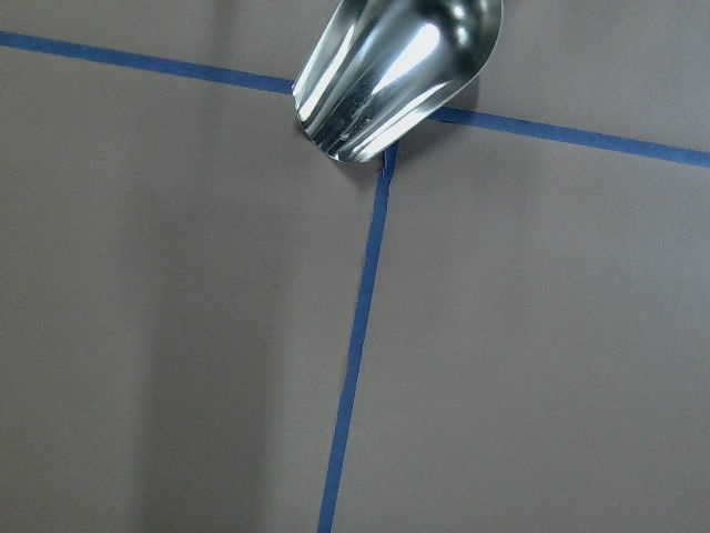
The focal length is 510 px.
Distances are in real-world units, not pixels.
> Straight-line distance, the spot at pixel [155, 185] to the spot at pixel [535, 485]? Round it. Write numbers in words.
thirty-four centimetres
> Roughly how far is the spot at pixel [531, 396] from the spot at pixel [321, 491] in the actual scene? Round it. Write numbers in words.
sixteen centimetres
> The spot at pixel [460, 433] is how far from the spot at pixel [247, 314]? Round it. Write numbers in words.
seventeen centimetres
